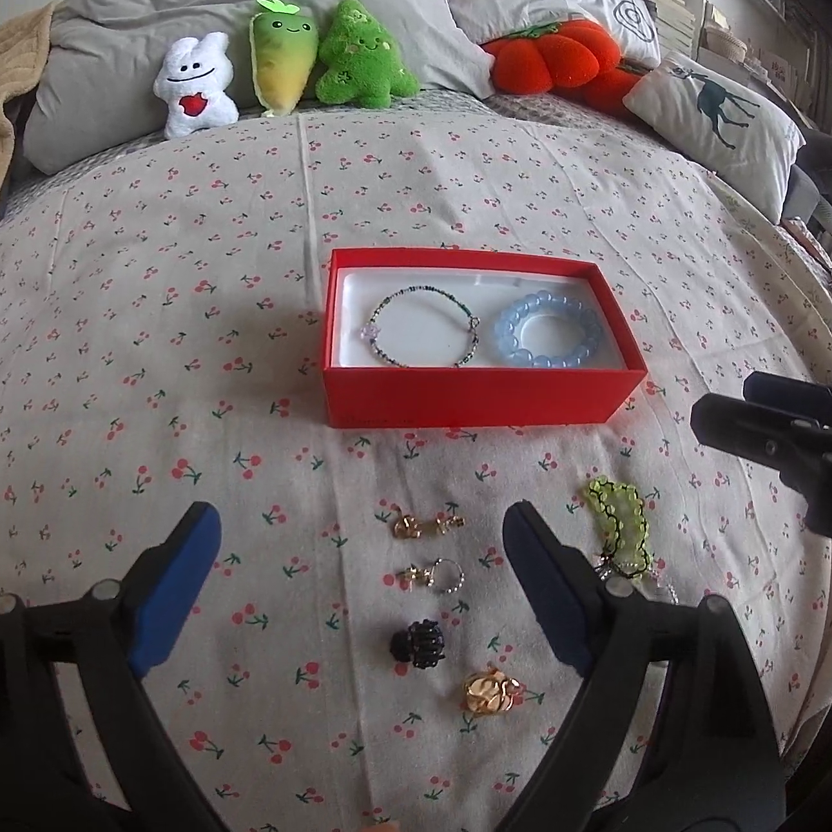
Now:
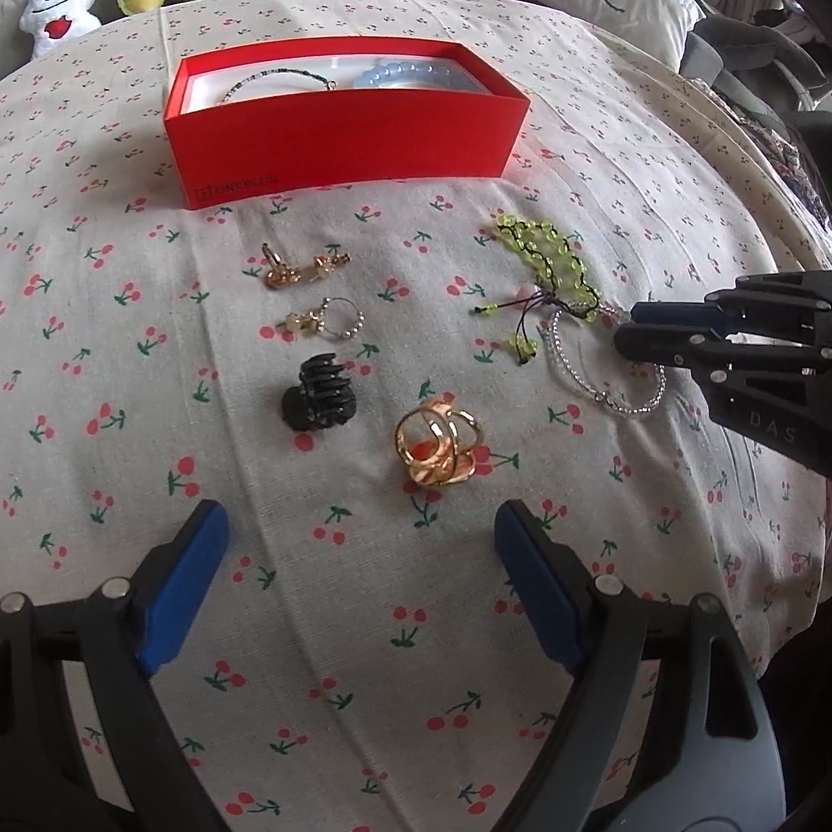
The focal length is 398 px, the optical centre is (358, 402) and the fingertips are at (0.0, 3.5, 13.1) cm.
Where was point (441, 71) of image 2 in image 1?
[575, 304]
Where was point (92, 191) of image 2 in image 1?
[236, 373]
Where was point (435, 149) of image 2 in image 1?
[554, 407]
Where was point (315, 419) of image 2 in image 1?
[414, 661]
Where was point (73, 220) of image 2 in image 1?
[218, 404]
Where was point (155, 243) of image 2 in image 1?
[301, 469]
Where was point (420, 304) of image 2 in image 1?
[508, 574]
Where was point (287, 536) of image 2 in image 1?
[376, 727]
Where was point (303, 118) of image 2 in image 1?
[447, 386]
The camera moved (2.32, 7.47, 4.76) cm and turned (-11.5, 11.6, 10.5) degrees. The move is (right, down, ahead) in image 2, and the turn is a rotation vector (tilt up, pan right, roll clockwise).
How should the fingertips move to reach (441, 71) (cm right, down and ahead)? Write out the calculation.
Match in image 1: (575, 304)
Lens distortion: too large to triangulate
Depth by eye ≈ 17.5 cm
Right of the camera ≈ 5.0 cm
Down from the camera ≈ -20.1 cm
From the fingertips = (right, down, depth) - fingertips = (5.0, -20.1, 17.5) - (0.0, 3.5, 13.1) = (5.0, -23.6, 4.4) cm
Between the fingers? no
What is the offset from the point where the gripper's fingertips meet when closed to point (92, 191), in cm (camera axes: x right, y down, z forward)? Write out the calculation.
Match in image 1: (236, 373)
Lens distortion: too large to triangulate
Depth by eye ≈ 16.6 cm
Right of the camera ≈ -15.3 cm
Down from the camera ≈ -12.1 cm
From the fingertips = (right, down, depth) - fingertips = (-15.3, -12.1, 16.6) - (0.0, 3.5, 13.1) = (-15.3, -15.6, 3.5) cm
Between the fingers? no
